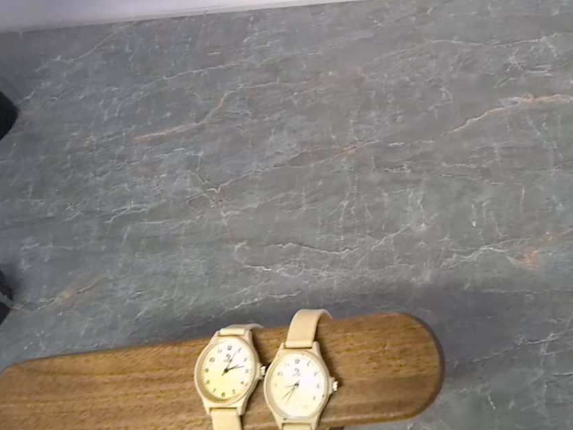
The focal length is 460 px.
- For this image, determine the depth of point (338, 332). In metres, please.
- Approximately 0.22 metres.
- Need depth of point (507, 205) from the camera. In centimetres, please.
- Maybe 32 centimetres.
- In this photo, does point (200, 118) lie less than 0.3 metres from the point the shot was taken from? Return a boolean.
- false
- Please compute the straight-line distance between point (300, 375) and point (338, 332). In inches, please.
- That's roughly 1 inch.
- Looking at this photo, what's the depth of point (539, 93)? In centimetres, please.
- 37 centimetres from the camera.
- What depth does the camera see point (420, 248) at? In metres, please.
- Close to 0.33 metres.
